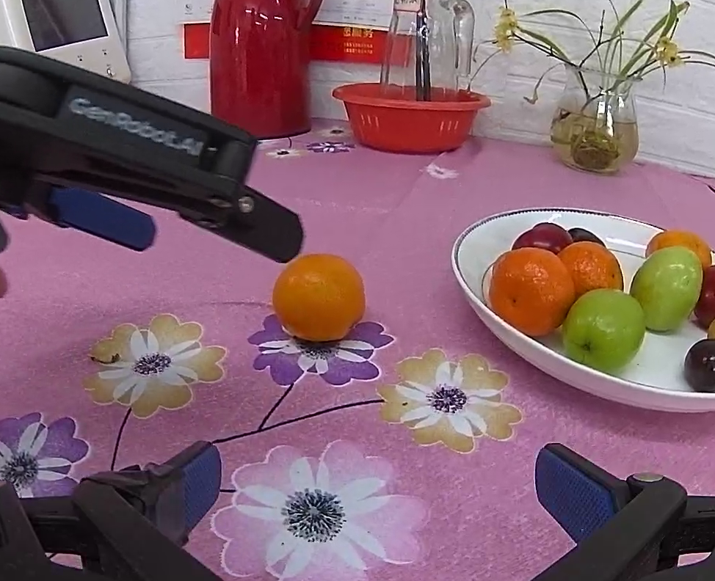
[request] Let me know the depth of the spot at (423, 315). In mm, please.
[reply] 294
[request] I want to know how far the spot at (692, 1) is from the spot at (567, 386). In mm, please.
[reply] 610
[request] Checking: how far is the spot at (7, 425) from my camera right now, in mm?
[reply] 206
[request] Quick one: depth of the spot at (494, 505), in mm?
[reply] 181
